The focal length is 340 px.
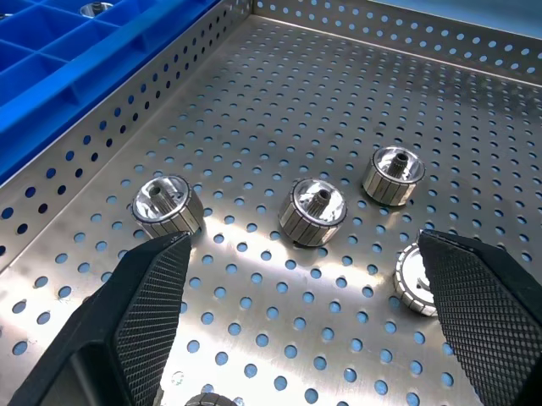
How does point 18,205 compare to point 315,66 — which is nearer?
point 18,205

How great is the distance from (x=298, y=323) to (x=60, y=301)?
0.458 feet

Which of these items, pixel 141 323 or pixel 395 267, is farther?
pixel 395 267

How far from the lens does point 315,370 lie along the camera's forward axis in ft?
0.596

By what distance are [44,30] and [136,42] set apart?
10.9cm

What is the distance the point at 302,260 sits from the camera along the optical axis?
0.726ft

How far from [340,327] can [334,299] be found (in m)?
0.018

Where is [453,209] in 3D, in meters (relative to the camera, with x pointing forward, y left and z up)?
(0.258, -0.145, -0.004)

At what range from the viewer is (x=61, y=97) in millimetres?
214

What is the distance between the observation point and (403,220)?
0.817 feet

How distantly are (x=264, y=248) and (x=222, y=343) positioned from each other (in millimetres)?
66

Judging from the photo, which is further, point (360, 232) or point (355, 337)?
point (360, 232)

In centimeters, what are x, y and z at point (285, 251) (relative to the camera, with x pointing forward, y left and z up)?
(22.4, -1.3, -3.2)

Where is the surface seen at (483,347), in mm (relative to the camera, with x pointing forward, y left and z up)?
(73, -48, -32)

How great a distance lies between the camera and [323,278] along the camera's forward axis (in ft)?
0.704

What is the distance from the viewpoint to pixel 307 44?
1.311ft

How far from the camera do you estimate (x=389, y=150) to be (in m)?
0.252

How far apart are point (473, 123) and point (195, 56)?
286mm

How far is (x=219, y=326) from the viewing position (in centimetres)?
19.1

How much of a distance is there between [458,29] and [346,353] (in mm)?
373

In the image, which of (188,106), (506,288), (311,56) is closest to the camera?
(506,288)

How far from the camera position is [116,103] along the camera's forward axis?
0.801 feet

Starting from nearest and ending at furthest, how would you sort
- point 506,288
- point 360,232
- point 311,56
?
point 506,288
point 360,232
point 311,56
